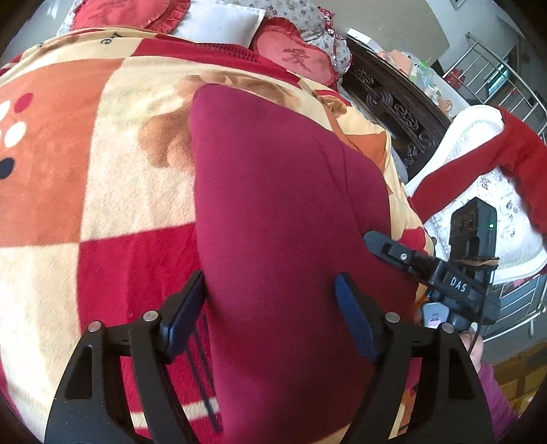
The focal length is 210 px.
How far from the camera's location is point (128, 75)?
0.15 meters

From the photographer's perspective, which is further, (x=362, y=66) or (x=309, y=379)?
(x=362, y=66)

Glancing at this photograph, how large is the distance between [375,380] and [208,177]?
132 millimetres

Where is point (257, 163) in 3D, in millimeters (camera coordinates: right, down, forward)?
(-8, -38, 127)

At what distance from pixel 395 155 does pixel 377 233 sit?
0.76 metres

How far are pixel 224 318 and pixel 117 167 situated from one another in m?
0.14

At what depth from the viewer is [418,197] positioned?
0.46 m

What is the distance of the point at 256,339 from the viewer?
9.5 cm

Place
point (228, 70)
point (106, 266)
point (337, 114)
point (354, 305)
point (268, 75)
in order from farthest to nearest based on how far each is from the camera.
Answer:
1. point (337, 114)
2. point (268, 75)
3. point (228, 70)
4. point (106, 266)
5. point (354, 305)

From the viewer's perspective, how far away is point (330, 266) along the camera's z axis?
122mm

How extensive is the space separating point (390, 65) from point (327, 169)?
3.847 feet

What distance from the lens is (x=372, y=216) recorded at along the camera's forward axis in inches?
6.94

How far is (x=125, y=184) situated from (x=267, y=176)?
0.11 meters

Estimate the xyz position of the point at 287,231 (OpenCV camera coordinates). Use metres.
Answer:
(0.010, 0.004, 0.117)

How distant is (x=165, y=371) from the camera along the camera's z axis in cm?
5.1

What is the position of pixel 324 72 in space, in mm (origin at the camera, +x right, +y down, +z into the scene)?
(215, -603, 660)

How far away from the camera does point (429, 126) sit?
0.69 m

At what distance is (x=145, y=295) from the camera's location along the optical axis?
0.11 meters

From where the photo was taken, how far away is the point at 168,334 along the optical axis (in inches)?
2.62

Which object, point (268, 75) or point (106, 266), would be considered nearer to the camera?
point (106, 266)

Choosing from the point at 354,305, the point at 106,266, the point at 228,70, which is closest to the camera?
the point at 354,305

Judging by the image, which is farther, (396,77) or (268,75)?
(396,77)

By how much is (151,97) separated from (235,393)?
9.56 inches
